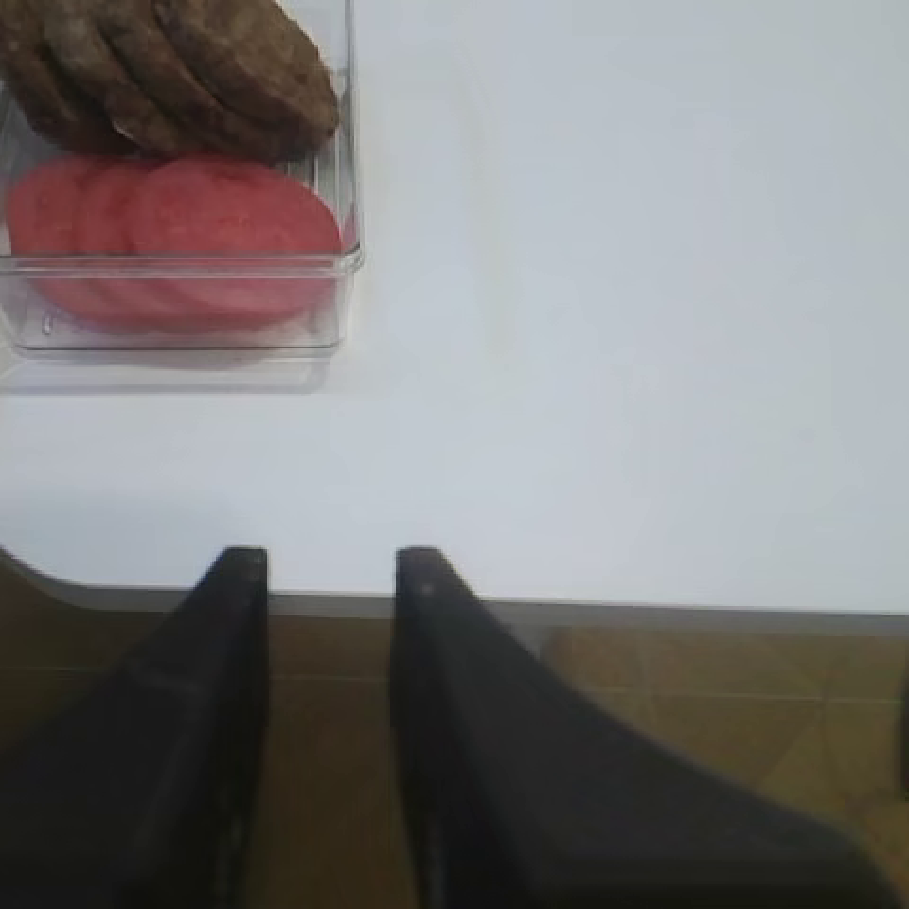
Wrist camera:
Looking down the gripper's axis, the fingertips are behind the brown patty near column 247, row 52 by 27.7 centimetres.
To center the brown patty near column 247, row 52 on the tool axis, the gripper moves 3.1 centimetres to the left and 7.0 centimetres up.
